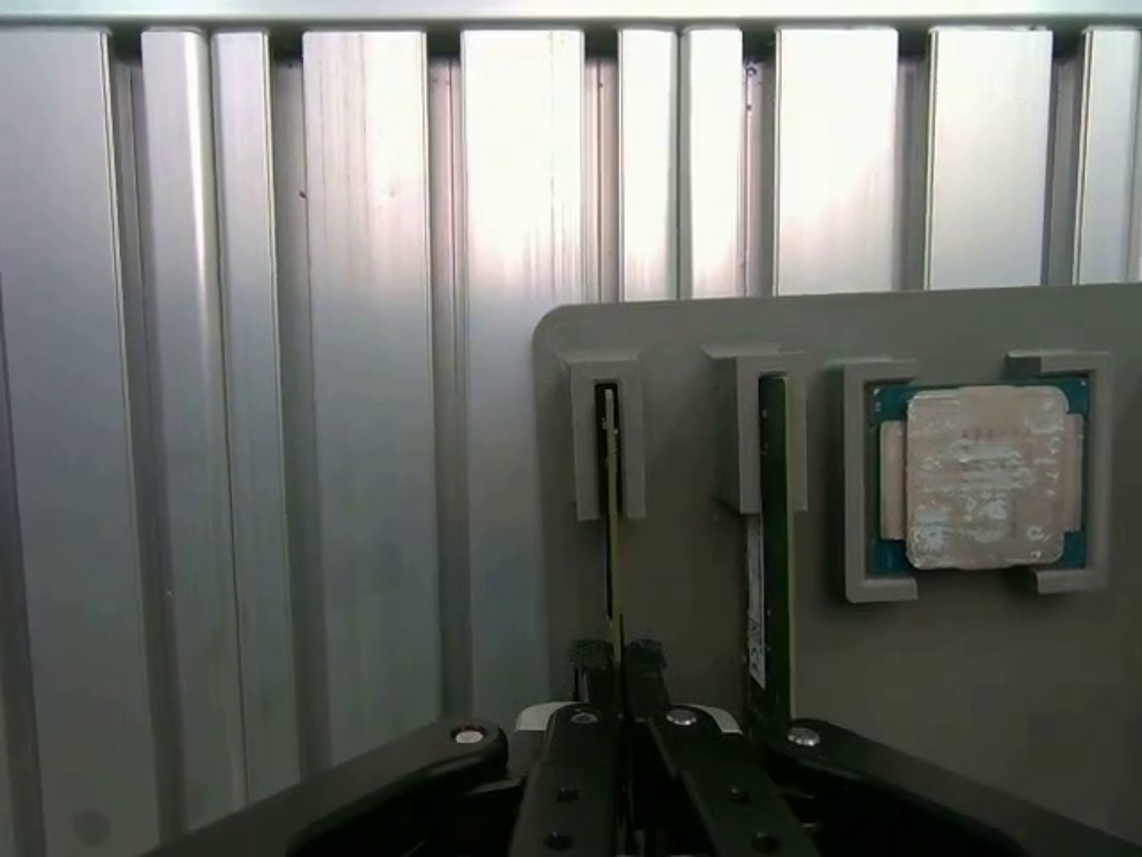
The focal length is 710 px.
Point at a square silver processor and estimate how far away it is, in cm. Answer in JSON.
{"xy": [993, 454], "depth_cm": 15.9}
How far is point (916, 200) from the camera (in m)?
0.177
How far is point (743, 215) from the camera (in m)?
0.176
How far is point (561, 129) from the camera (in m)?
0.175
